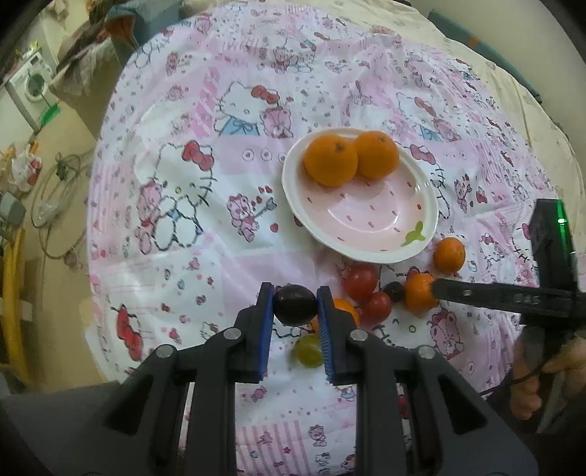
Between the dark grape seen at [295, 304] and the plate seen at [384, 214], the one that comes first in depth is the dark grape.
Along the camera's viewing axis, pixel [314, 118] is 30cm out.
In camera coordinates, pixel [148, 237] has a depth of 20cm.
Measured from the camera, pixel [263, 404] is 16cm away.
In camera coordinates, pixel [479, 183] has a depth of 30cm.
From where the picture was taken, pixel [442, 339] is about 20cm away.
